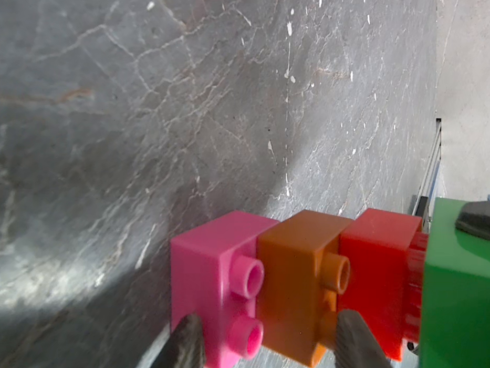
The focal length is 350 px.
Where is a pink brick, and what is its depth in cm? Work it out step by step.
Pixel: (217, 271)
Endpoints: (171, 285), (255, 296)
Size in the image = sqrt((255 - 171)^2 + (296 - 285)^2) = 85 px
Real size ≈ 2.4 cm
Distance from the camera = focal length * real size / size in the image = 350 * 2.4 / 85 = 9.9 cm
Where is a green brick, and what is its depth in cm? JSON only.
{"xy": [472, 305], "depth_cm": 8.1}
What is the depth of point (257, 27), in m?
0.131
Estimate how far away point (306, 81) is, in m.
0.170
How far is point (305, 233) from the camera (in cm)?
10.5
